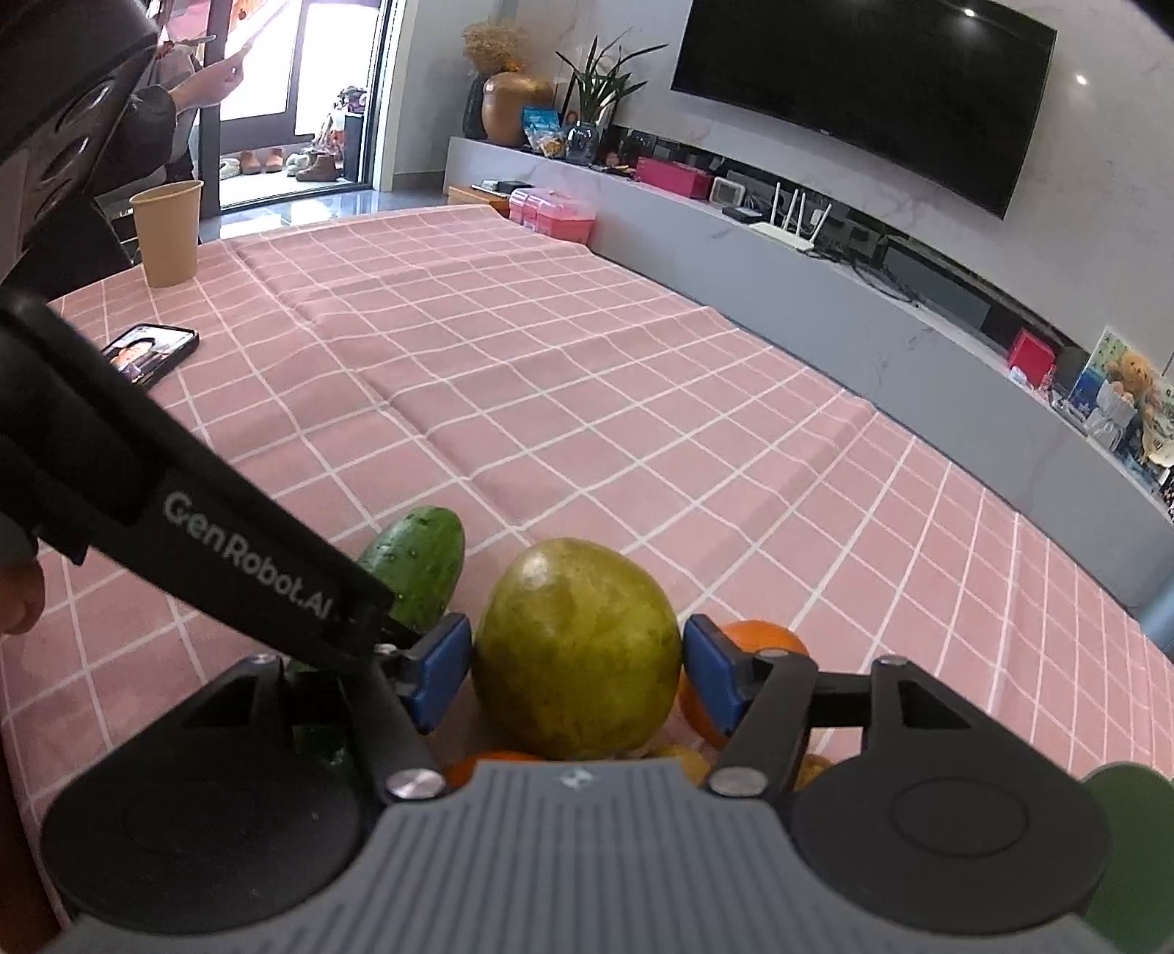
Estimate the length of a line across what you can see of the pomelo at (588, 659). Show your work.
Actual span ≈ 5.3 cm
Edges: (485, 611), (673, 699)
Span in the image = sqrt((673 - 485)^2 + (699 - 611)^2) = 208 px
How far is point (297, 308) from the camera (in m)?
0.350
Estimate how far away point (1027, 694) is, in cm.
21.0
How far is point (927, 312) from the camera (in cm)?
131.2
